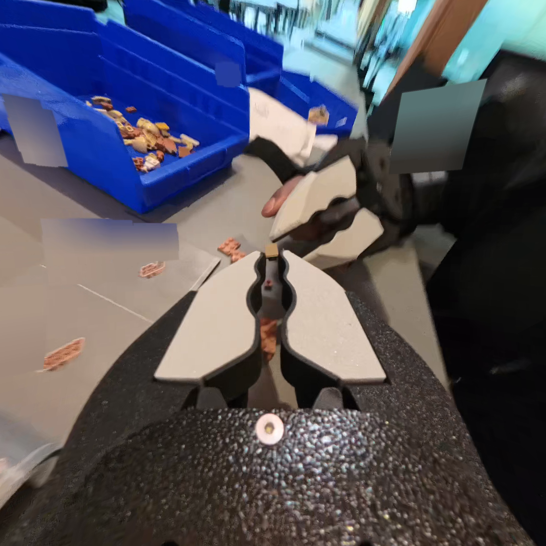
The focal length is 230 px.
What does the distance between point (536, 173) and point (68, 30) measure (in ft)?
2.08

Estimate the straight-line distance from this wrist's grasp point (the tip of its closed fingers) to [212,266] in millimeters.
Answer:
117

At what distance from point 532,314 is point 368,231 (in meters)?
0.18

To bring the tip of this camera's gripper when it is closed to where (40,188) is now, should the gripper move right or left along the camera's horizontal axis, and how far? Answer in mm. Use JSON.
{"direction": "left", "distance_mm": 250}

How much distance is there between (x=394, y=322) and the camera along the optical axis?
0.27 m

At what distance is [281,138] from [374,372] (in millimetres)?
439

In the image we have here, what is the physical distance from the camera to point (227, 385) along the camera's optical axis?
6.8cm

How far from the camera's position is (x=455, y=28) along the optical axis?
3.507 feet

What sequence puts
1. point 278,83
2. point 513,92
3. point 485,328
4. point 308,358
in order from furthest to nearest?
point 278,83 > point 485,328 > point 513,92 > point 308,358

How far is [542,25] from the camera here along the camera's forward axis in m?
2.52

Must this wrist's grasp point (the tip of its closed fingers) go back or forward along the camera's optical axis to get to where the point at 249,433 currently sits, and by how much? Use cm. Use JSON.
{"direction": "back", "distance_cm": 9.4}

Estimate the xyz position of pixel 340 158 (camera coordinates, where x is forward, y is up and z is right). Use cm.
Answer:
(17.1, 8.6, 5.1)

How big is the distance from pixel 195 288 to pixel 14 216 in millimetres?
185

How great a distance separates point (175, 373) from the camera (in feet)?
0.21

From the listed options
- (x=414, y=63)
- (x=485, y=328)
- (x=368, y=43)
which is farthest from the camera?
(x=368, y=43)

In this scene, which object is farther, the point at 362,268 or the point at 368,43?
the point at 368,43

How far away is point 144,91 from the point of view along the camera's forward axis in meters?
0.37

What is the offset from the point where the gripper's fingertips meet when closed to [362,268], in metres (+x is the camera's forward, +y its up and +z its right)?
(0.166, -0.004, 0.122)

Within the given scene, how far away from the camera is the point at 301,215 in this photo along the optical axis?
146 millimetres

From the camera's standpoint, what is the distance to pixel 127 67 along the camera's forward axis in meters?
0.36

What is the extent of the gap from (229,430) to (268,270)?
0.22 meters

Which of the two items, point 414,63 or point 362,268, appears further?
point 414,63

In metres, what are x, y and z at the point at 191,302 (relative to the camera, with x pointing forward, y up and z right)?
(0.088, -0.011, -0.031)

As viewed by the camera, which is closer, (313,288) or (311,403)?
(313,288)

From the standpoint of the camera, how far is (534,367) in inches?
7.67

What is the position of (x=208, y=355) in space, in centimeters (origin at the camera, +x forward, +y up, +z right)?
(6.9, -2.5, -1.9)

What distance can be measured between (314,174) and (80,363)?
211 mm
